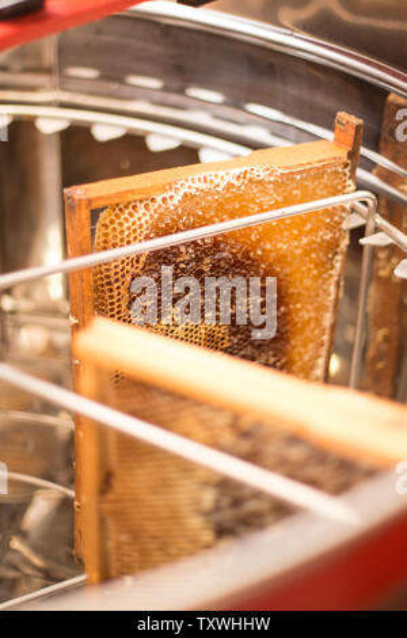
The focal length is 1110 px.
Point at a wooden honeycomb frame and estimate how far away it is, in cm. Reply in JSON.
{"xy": [155, 186], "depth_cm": 112.0}
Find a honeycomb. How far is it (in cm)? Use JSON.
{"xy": [185, 490], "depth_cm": 83.4}
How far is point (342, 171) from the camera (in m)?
1.237
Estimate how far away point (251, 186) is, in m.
1.189
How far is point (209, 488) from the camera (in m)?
0.814
